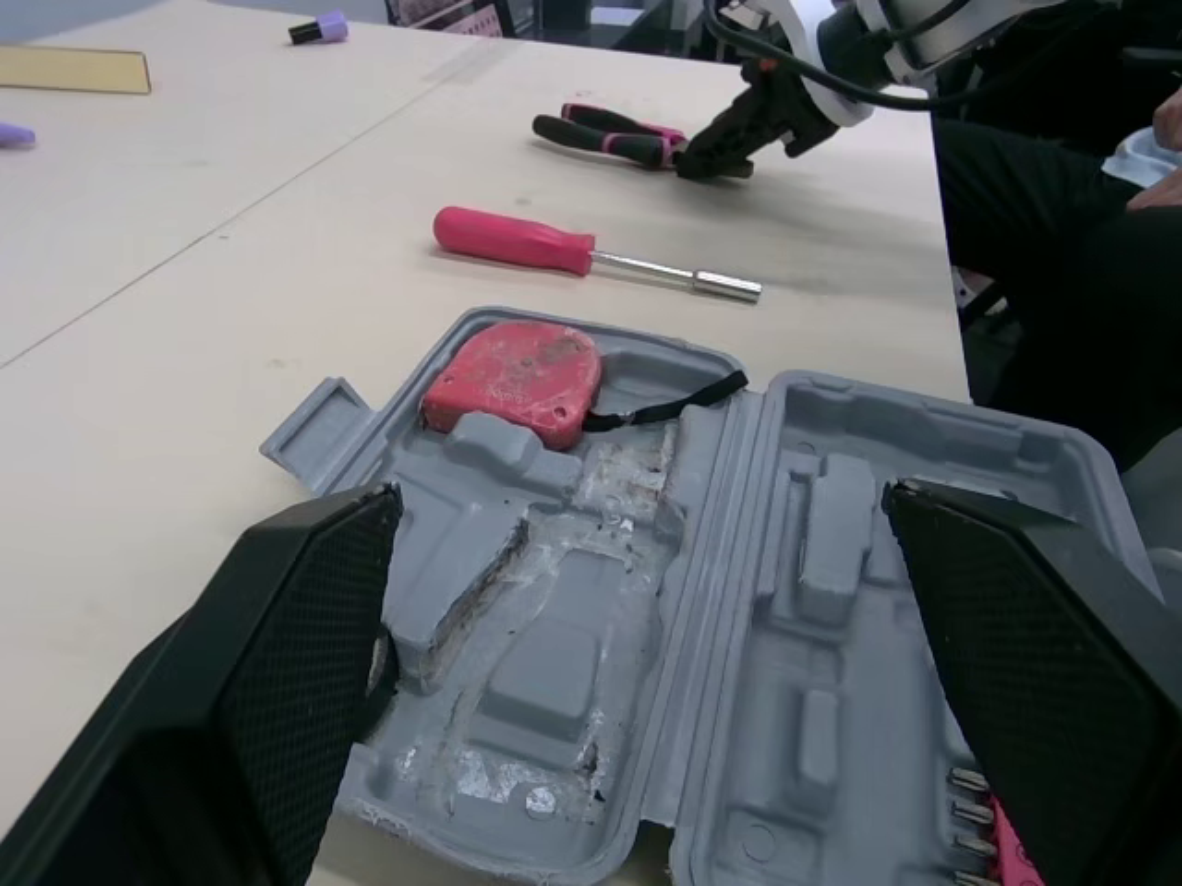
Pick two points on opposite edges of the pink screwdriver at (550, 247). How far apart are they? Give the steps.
Real size ≈ 17.2 cm
Opposite edges: (435, 226), (762, 288)
Size in the image = √((762 − 435)² + (288 − 226)²) = 333 px
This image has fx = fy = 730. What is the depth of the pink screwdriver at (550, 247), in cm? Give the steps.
Depth = focal length × real size ÷ size in the image = 730 × 17.2 ÷ 333 = 37.7 cm
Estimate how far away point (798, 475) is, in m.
0.25
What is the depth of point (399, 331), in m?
0.34
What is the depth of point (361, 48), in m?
0.69
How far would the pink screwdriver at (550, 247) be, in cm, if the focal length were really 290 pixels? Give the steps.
Depth = focal length × real size ÷ size in the image = 290 × 17.2 ÷ 333 = 15.0 cm
